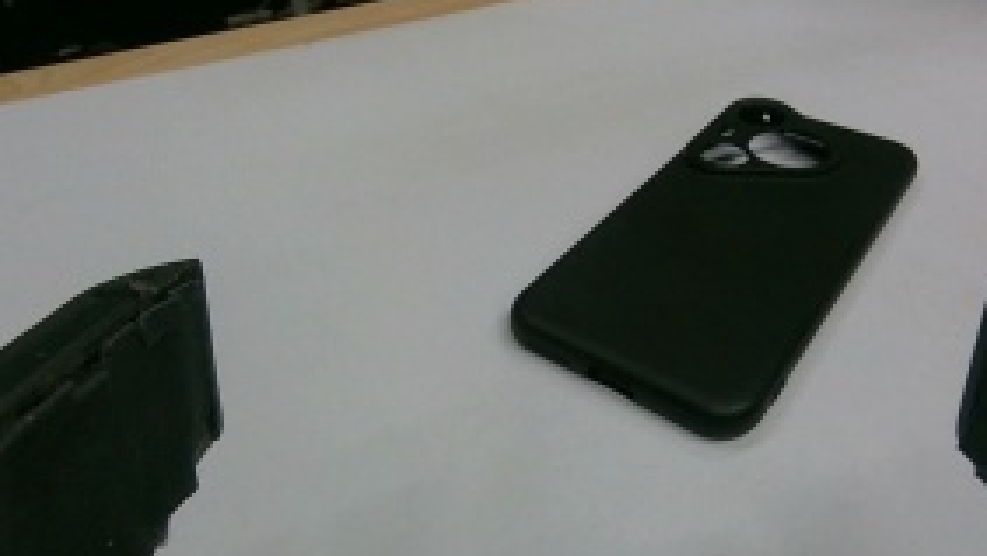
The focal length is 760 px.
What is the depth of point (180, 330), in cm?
8.1
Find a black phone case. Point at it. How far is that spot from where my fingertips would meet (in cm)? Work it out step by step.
Where the fingertips would meet: at (587, 310), depth ≈ 11.2 cm
Black phone case: at (680, 305), depth ≈ 21.8 cm
Ahead = object depth − fingertip depth = 21.8 − 11.2 = 10.6 cm
Right of the fingertips ≈ 3.7 cm
Down from the fingertips ≈ 0.5 cm
Distance = √(ahead² + right² + down²) = √(10.6² + 3.7² + 0.5²) = 11.2 cm
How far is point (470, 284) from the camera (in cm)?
24.4
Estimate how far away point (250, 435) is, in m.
0.199
